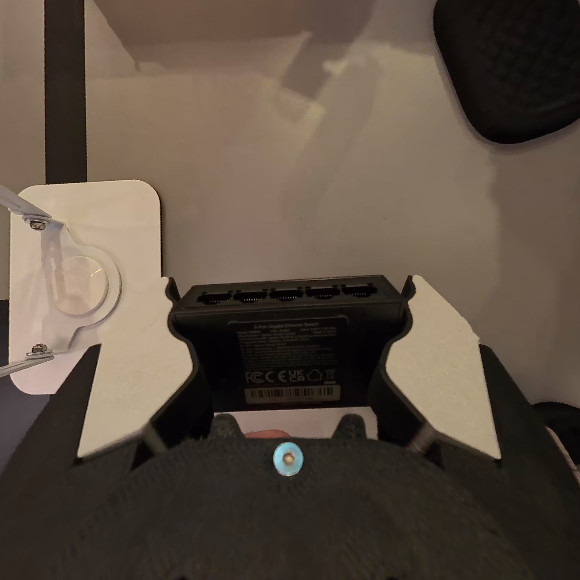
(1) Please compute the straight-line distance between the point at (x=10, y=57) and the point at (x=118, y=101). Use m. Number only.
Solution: 0.141
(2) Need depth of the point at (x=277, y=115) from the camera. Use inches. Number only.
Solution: 10.5
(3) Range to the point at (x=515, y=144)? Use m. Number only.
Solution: 0.254
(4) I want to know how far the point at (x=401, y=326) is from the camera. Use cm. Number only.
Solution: 8.9
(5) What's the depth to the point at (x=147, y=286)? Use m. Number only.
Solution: 0.259
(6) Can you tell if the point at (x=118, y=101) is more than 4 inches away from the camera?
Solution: Yes.
